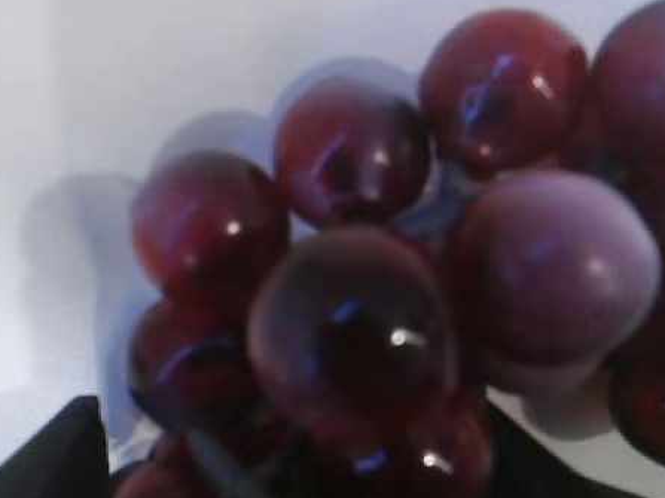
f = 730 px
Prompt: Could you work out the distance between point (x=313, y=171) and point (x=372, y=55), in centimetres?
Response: 2.1 cm

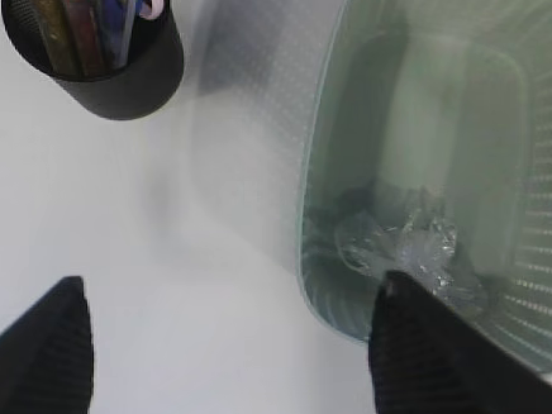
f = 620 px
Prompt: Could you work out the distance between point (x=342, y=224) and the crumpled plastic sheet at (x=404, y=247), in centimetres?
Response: 3.7 cm

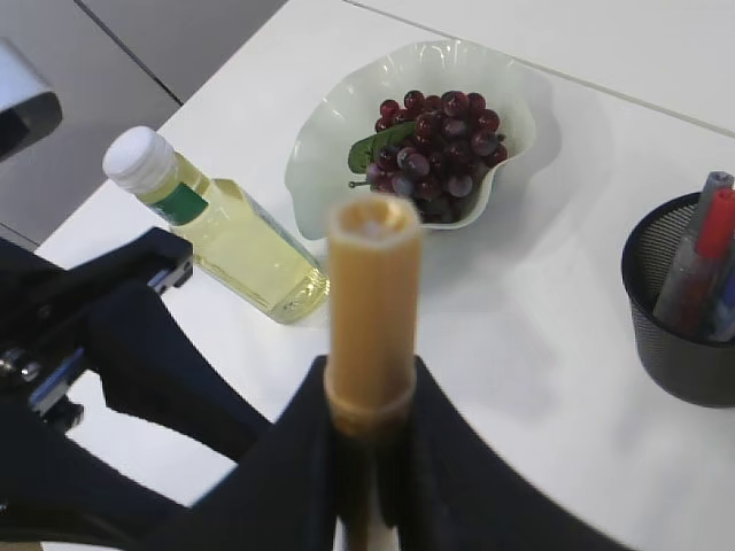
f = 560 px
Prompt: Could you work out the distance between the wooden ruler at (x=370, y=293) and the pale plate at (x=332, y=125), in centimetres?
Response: 49.3 cm

